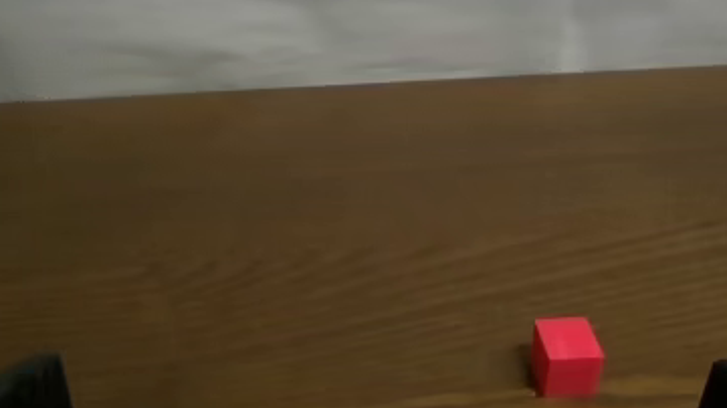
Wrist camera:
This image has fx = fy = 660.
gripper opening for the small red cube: 3.4 centimetres.
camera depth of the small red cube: 30.8 centimetres.
